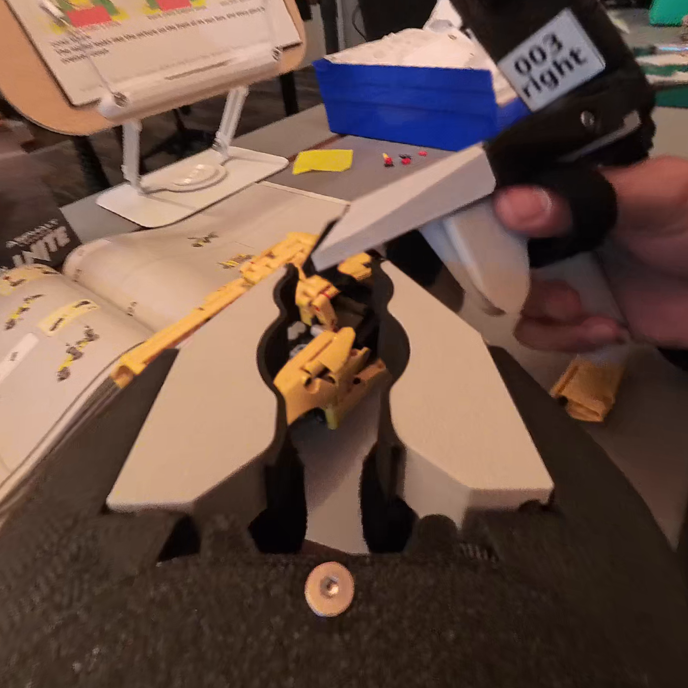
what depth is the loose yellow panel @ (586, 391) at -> about 23.0 cm
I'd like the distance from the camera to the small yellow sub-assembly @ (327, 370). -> about 23.1 cm
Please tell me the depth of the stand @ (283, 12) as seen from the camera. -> about 45.1 cm
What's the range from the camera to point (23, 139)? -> about 279.7 cm
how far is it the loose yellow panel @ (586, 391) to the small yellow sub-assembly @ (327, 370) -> about 14.3 cm
